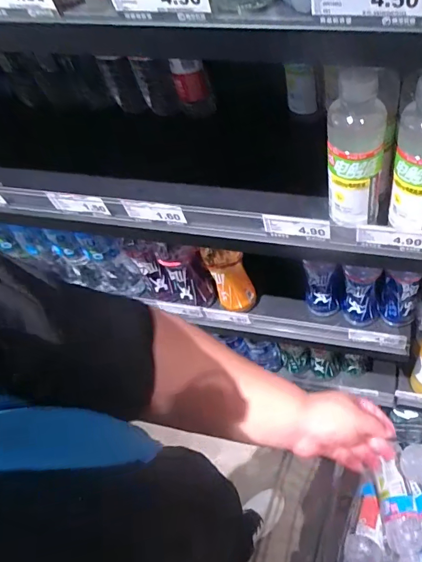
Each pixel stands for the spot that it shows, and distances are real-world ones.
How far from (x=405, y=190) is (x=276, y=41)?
21.7 cm

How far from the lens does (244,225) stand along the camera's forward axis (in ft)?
1.927

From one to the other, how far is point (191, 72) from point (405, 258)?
488 millimetres

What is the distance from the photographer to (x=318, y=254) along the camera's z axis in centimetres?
55.1

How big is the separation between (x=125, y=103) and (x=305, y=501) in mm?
1268

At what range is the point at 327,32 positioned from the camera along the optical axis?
1.054 feet

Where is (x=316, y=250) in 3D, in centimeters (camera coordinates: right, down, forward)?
(15.5, -4.2, 55.0)

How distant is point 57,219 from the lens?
0.716 metres

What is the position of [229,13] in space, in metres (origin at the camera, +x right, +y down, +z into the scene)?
(0.023, -0.234, 0.360)

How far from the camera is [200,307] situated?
0.833 metres

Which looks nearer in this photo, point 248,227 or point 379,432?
point 379,432

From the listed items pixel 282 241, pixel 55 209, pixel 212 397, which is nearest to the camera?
pixel 212 397

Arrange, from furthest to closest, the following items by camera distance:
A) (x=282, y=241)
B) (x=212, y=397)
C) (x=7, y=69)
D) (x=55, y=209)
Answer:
(x=7, y=69), (x=55, y=209), (x=282, y=241), (x=212, y=397)

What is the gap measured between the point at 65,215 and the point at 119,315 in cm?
29.2

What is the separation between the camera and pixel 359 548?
2.275ft

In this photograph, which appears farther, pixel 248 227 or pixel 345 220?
pixel 248 227

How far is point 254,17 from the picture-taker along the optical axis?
34.8 cm

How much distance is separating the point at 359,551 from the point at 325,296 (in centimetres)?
46.1

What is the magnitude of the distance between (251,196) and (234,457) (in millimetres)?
1096

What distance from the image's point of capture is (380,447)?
50.9 cm

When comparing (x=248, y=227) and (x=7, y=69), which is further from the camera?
(x=7, y=69)

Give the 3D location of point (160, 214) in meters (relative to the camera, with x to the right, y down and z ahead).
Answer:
(-0.056, -0.096, 0.621)

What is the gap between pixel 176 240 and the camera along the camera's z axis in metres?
0.641
